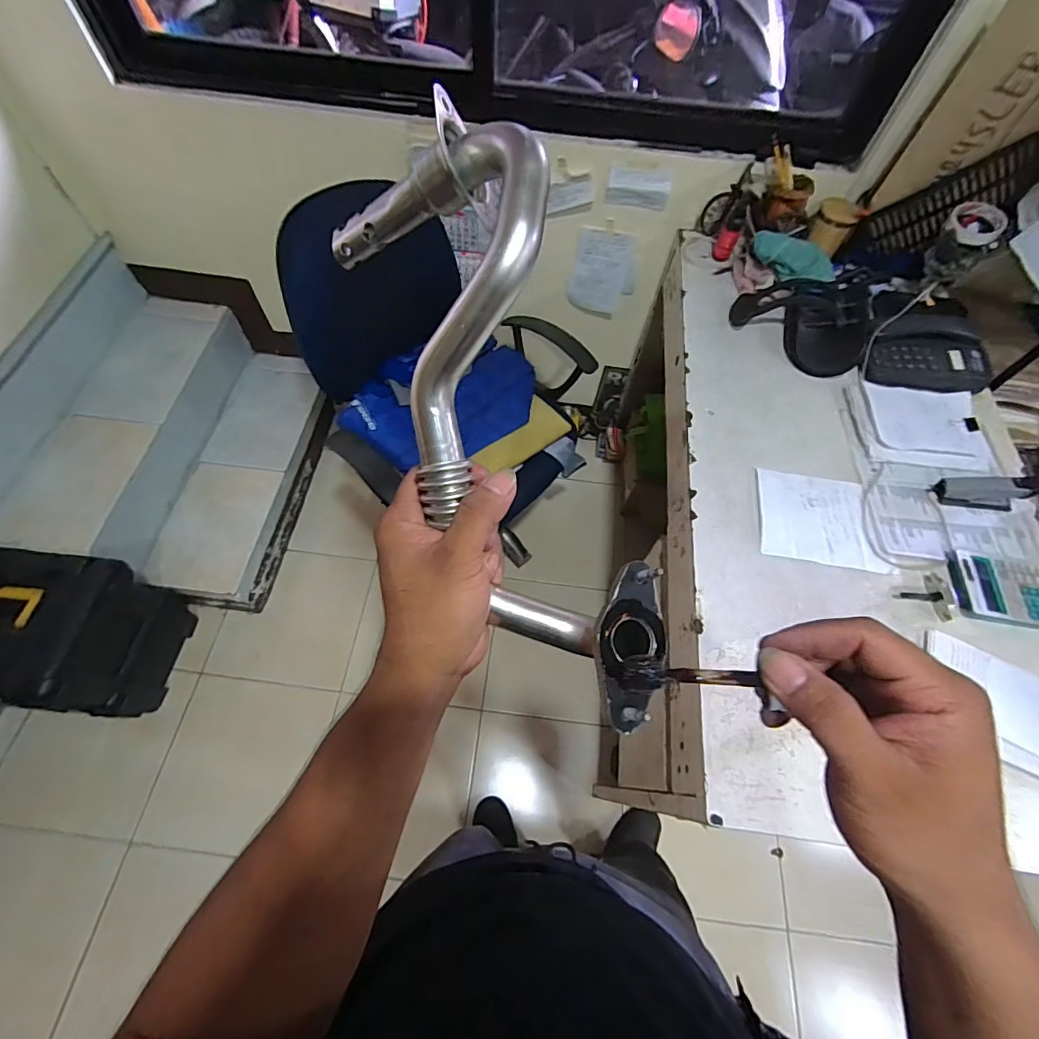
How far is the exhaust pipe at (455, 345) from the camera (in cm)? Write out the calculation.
Opposite edges: (451, 103), (614, 729)
Real size ≈ 38.1 cm
Size in the image = √((614 − 451)² + (729 − 103)²) = 647 px
Focal length ≈ 480 px
Distance from the camera = focal length × real size / size in the image = 480 × 38.1 / 647 = 28.3 cm
